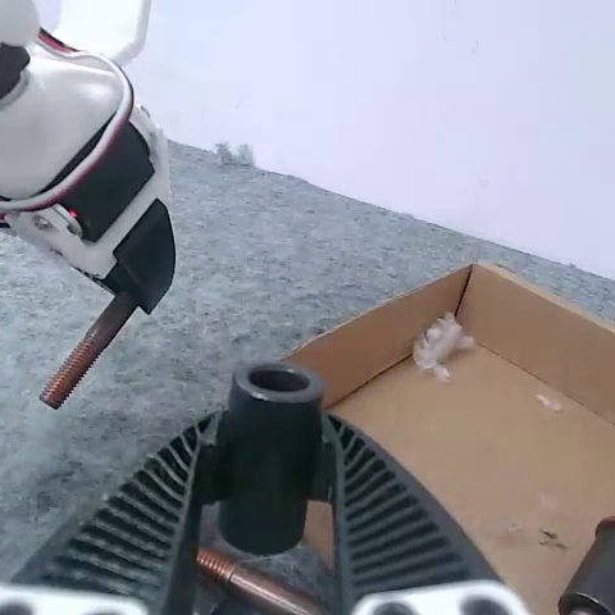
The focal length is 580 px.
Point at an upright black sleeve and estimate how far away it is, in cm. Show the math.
Pixel: (265, 479)
Edge pixels: (253, 554), (283, 364)
Apparent span = sqrt((283 - 253)**2 + (554 - 364)**2) = 192 px
Actual span ~ 3.9 cm
Depth = focal length * actual span / apparent span = 580 * 3.9 / 192 = 11.8 cm
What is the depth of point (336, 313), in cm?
31.2
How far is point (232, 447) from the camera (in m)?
0.11
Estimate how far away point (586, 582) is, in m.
0.17
